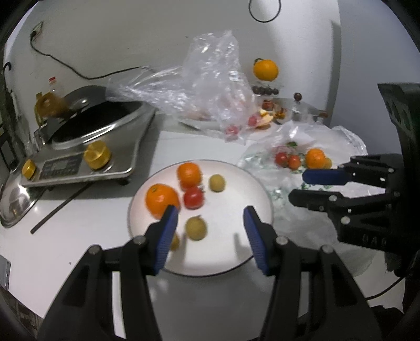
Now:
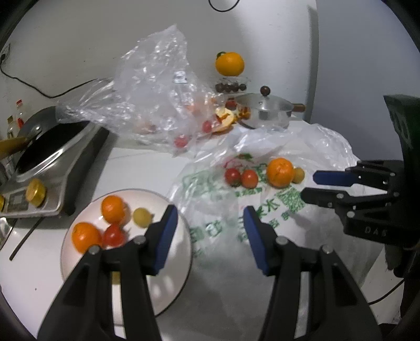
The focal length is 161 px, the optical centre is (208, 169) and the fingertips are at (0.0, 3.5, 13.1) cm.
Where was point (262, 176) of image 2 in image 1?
[301, 162]
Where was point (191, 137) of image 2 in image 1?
[241, 127]
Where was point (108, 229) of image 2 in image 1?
[187, 191]
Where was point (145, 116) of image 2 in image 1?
[202, 105]
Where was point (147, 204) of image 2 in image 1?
[222, 172]
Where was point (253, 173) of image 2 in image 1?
[297, 157]
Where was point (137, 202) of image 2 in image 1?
[212, 170]
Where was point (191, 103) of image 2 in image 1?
[243, 99]
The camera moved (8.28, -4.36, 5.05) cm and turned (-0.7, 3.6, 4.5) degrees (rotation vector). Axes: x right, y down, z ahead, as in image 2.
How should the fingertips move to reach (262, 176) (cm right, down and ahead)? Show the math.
Same point in image 1: (301, 162)
Lens distortion: too large to triangulate
Depth ≈ 25.9 cm
Right of the camera ≈ 9.0 cm
Down from the camera ≈ 1.1 cm
From the fingertips = (right, down, depth) - fingertips = (9.0, 1.1, 25.9) - (0.0, 3.5, 13.1) = (9.0, -2.4, 12.8) cm
If I closed now, would that point be between the fingertips? no
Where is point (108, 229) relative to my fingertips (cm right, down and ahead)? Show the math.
Same point in image 1: (187, 191)
Lens distortion: too large to triangulate
Depth ≈ 15.3 cm
Right of the camera ≈ -11.8 cm
Down from the camera ≈ 7.1 cm
From the fingertips = (right, down, depth) - fingertips = (-11.8, 7.1, 15.3) - (0.0, 3.5, 13.1) = (-11.8, 3.6, 2.2) cm
If I closed now, would that point be between the fingertips? no
